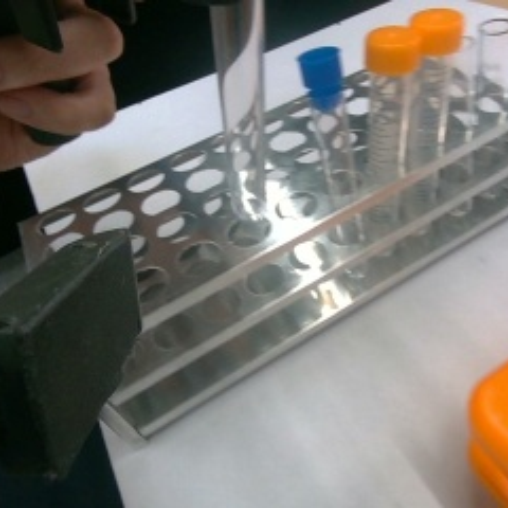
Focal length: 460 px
**Question:** Who is nearer to the camera, the rack at (214, 316) or the orange-capped graduated tube at (390, 41)?
**Answer:** the orange-capped graduated tube

**Question:** What's the minimum gripper opening that fits around the blue cap at (320, 60) in centimetres?
**Answer:** 1.4 centimeters

**Question:** How long is it, the blue cap at (320, 60) in centimetres?
**Answer:** 2.2 centimeters

